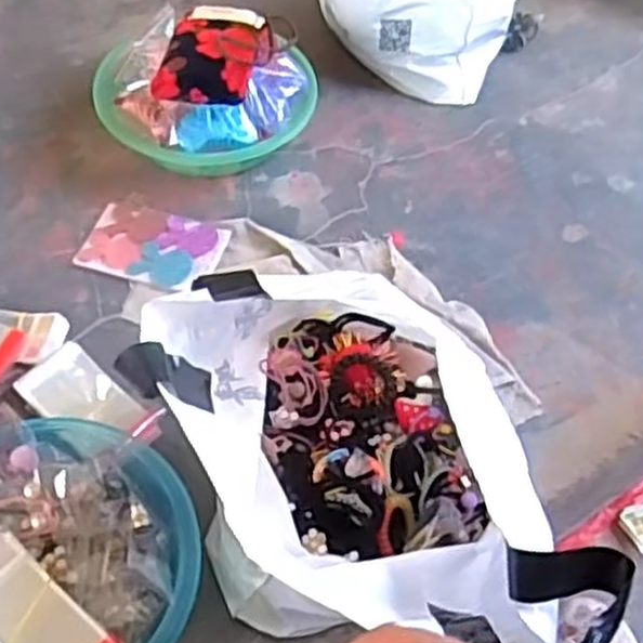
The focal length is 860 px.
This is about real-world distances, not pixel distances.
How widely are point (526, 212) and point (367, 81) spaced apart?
0.944 ft

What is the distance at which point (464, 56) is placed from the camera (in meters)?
1.060

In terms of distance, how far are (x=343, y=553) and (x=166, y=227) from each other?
422mm

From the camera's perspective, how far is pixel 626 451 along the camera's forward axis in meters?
0.796

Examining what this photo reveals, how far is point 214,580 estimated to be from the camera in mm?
692

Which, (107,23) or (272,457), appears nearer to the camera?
(272,457)

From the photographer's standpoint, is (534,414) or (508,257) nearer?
(534,414)

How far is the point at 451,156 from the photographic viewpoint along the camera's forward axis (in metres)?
1.014

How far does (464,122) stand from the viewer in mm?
1054

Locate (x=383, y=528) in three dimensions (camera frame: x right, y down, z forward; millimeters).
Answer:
(47, 155, 645)

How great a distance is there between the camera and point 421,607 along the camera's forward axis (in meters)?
0.558

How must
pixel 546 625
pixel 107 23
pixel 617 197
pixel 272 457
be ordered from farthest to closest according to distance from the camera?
pixel 107 23, pixel 617 197, pixel 272 457, pixel 546 625

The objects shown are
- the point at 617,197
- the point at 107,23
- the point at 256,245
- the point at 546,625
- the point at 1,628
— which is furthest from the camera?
the point at 107,23

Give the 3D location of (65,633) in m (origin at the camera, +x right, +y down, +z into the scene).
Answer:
(-0.173, 0.211, 0.585)

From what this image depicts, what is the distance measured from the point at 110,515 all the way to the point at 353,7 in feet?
2.185

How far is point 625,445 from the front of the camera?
2.596ft

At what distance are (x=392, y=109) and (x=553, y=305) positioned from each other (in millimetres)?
337

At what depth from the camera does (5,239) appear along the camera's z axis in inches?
34.86

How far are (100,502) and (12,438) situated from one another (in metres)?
0.086

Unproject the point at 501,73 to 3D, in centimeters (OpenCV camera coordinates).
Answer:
(23.5, -32.4, 110.4)

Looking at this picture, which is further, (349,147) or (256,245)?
(349,147)

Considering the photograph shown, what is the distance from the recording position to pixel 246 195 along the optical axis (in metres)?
0.950

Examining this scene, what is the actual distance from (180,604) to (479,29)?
0.788 metres
